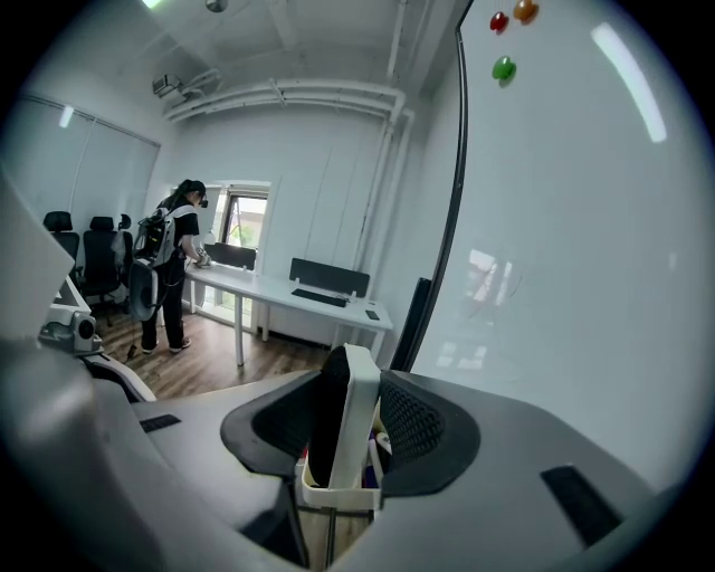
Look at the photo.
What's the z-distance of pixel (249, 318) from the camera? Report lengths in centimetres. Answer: 189.0 centimetres.
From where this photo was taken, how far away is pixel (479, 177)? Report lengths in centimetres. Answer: 11.7 centimetres.
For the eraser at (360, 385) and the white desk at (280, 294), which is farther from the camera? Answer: The white desk.
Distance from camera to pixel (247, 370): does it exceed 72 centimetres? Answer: Yep.
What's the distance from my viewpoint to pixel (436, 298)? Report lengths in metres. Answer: 0.169 metres.
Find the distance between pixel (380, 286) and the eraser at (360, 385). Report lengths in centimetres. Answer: 163.9 centimetres.
